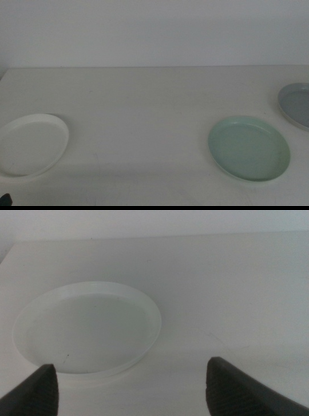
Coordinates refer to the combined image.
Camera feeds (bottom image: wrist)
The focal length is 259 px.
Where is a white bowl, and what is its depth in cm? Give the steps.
Position in the image: (88, 327)
Edges: (15, 321), (158, 334)
Span in pixels = √((158 − 15)² + (334 − 321)²) = 144 px
Real span ≈ 18.5 cm
Distance = focal length × real span / span in pixels = 259 × 18.5 / 144 = 33.3 cm
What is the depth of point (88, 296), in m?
0.40
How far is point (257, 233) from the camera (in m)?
0.62
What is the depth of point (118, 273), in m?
0.47
